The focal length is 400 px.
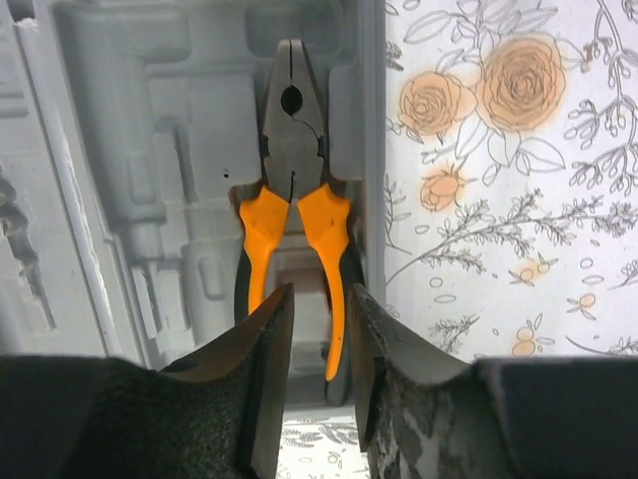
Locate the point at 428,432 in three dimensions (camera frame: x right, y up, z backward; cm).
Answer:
(1.4, -2.5, -5.0)

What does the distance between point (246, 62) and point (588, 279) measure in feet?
0.656

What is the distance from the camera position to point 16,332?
19.5 cm

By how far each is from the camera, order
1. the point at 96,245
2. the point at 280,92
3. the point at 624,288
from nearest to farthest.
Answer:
the point at 280,92, the point at 96,245, the point at 624,288

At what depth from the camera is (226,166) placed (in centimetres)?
16.0

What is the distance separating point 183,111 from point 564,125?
0.167m

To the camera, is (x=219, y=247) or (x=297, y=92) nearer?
(x=297, y=92)

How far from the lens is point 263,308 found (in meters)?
0.117

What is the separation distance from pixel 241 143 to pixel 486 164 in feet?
0.365

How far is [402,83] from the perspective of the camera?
170mm

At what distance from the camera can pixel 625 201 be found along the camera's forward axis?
192 mm

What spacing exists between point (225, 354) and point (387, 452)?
0.037 metres

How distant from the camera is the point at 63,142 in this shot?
155 mm

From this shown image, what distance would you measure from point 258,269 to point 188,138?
6.0 centimetres

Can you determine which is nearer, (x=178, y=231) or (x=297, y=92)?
(x=297, y=92)

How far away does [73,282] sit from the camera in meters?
0.180

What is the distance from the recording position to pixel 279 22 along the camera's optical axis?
153 mm

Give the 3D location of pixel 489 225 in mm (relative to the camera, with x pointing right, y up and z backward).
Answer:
(84, 7, -194)

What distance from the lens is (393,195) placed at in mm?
187

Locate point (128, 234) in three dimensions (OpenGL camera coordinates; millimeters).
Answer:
(-83, 2, -174)

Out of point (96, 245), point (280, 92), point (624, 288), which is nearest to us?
point (280, 92)

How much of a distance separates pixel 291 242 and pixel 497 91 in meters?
0.113

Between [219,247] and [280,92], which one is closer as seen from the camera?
[280,92]
